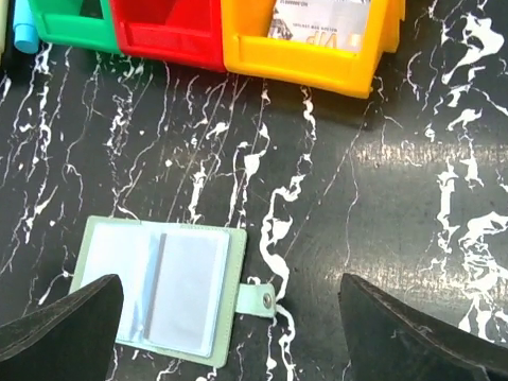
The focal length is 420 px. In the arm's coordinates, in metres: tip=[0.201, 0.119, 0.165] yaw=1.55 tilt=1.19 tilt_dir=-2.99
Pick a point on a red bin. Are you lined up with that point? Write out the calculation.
Red bin: pixel (171, 14)
Where the gripper would land if lowered vertically: (319, 321)
Gap right in the image: about -0.128 m
Gap up in the image: about 0.304 m
Image right, in the arm's axes = (cos(yaw), sin(yaw)) = (cos(1.55), sin(1.55)) = (0.021, 1.000)
Image up, in the arm's axes = (-sin(yaw), cos(yaw)) = (-1.000, 0.021)
Move = gap right * image right + gap up * image up = -0.128 * (0.021, 1.000) + 0.304 * (-1.000, 0.021) = (-0.307, -0.122) m
Target = tip + move = (0.201, 0.119) + (-0.307, -0.122) = (-0.106, -0.003) m
Distance to move = sqrt((-0.307)^2 + (-0.122)^2) = 0.330 m
Lined up (within 0.02 m)? 0.330 >= 0.02, so no
